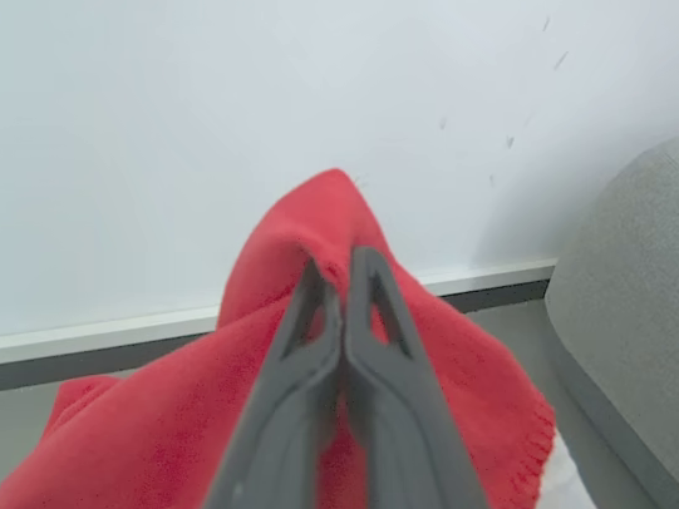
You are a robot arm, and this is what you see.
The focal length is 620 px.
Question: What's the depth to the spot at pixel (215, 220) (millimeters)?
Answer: 566mm

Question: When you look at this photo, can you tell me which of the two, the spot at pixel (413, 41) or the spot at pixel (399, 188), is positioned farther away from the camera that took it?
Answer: the spot at pixel (399, 188)

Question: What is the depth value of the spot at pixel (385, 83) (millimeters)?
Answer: 544mm

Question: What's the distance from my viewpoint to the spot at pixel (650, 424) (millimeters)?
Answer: 518mm

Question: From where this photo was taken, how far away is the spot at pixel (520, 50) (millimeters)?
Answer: 573mm

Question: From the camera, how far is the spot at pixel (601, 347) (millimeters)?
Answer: 563mm

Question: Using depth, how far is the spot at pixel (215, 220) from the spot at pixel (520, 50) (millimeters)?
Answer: 331mm

